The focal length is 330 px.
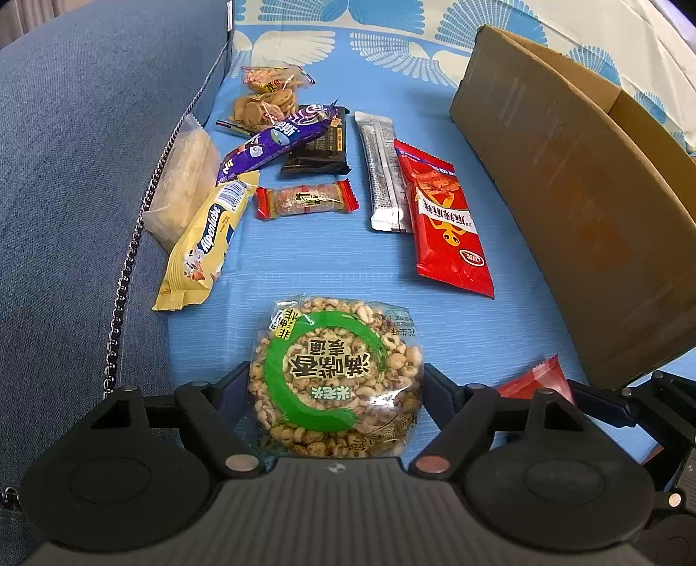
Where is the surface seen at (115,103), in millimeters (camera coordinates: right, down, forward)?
(-121, -101, 121)

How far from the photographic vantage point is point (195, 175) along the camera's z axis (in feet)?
0.647

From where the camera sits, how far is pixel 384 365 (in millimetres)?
134

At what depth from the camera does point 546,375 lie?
16.8cm

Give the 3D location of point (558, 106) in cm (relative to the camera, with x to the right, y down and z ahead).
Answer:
(16.5, -13.9, 17.2)

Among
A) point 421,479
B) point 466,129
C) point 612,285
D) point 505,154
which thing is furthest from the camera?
point 466,129

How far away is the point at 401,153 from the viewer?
248mm

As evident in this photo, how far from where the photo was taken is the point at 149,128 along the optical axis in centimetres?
16.9

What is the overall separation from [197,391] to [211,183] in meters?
0.183

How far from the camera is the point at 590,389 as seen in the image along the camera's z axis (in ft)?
0.504

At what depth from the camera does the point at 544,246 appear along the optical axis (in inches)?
8.74

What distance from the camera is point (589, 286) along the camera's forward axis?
0.178 metres

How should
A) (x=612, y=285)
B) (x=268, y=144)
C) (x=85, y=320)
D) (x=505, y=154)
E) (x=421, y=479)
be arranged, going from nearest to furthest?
(x=421, y=479), (x=85, y=320), (x=612, y=285), (x=268, y=144), (x=505, y=154)

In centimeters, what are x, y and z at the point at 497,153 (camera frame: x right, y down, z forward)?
(15.3, -13.3, 26.6)

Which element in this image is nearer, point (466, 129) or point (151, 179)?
point (151, 179)

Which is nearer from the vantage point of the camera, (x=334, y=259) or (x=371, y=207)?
(x=334, y=259)

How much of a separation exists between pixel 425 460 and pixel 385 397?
0.066 meters

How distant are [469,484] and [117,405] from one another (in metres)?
0.095

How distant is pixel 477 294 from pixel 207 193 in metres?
0.204

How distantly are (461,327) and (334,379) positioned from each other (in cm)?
10.4

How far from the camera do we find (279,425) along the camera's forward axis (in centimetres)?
12.1

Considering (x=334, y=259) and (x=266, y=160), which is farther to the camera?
(x=266, y=160)

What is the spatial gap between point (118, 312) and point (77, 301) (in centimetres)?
3.1
